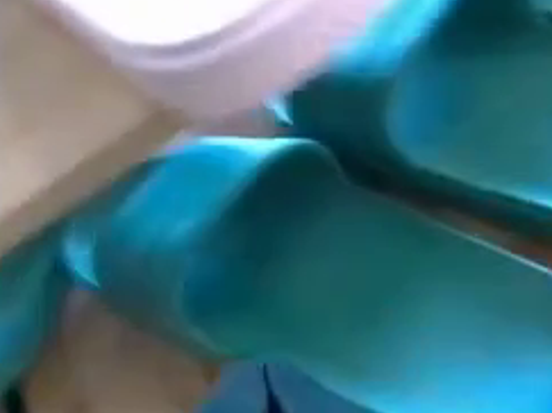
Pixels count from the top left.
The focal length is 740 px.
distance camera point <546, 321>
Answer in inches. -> Approx. 10.3 in
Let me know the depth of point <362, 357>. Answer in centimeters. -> Approx. 27.9 cm
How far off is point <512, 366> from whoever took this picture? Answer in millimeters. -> Approx. 256 mm
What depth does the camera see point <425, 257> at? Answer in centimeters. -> Approx. 29.5 cm
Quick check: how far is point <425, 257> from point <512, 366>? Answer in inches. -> Approx. 2.2 in
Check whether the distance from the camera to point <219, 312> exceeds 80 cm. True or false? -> False
